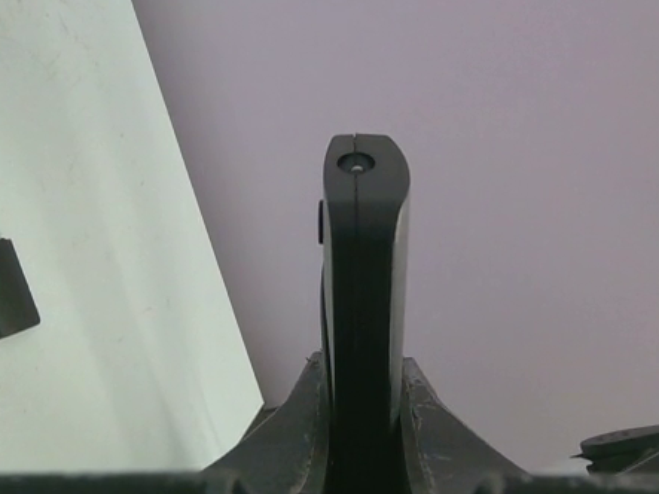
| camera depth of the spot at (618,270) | 73.4 cm |
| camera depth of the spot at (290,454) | 8.7 cm |
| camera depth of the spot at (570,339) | 75.4 cm |
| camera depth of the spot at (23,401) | 34.9 cm |
